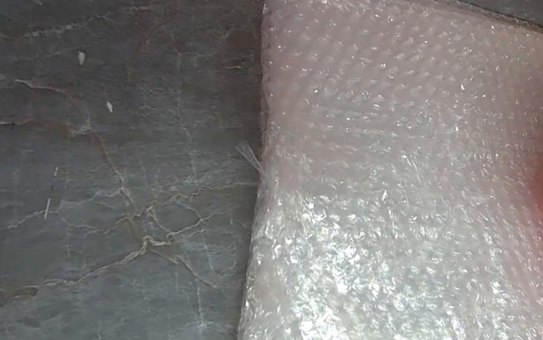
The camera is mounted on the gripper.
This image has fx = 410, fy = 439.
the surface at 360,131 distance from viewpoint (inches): 9.2
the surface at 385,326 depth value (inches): 9.1
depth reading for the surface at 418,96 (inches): 9.5
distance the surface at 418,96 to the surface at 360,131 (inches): 1.8
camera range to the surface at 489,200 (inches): 9.6
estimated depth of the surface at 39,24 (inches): 9.6
